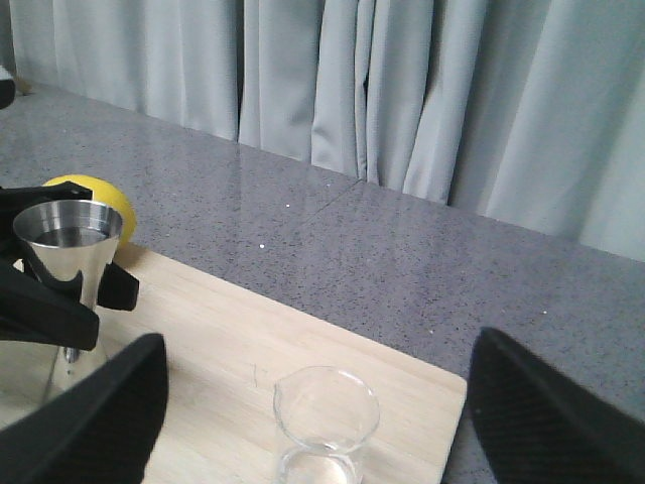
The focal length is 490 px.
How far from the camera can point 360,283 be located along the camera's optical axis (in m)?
0.452

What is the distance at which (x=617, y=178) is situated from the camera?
55.2 centimetres

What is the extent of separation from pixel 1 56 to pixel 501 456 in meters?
1.044

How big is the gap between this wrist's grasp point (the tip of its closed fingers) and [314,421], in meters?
0.190

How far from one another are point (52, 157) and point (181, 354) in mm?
415

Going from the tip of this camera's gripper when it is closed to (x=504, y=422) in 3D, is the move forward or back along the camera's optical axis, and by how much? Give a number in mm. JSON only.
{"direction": "back", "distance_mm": 19}

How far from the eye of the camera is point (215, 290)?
1.270 feet

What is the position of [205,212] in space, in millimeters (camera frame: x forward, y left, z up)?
(537, 132, 21)

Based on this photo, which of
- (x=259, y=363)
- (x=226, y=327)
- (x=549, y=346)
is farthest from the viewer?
(x=549, y=346)

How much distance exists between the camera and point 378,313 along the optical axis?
0.418 meters

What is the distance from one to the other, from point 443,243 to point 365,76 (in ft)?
0.743

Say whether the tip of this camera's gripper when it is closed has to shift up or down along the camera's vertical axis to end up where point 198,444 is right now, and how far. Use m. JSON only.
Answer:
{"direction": "down", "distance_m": 0.083}

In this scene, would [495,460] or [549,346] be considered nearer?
[495,460]

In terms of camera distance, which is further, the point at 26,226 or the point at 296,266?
the point at 296,266

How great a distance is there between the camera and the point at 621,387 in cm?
37.4

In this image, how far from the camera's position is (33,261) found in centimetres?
22.4

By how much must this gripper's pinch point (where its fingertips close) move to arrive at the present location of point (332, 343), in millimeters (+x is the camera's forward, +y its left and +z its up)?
(235, -3, -48)

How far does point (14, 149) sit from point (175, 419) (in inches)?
19.80

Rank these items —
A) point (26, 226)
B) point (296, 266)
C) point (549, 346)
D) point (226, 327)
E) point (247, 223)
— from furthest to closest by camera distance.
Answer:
point (247, 223) > point (296, 266) > point (549, 346) > point (226, 327) > point (26, 226)

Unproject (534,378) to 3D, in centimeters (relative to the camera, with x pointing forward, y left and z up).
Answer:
(8.9, -3.7, -2.6)

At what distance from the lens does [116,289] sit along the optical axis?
26.8 centimetres

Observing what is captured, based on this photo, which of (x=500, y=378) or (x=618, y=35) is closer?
(x=500, y=378)

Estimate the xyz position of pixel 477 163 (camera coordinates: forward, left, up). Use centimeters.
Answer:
(60.6, -18.5, 8.3)

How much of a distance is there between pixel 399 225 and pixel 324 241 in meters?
0.103

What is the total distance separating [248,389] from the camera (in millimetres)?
307

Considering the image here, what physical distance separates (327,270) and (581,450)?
0.395 meters

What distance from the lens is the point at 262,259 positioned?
1.535ft
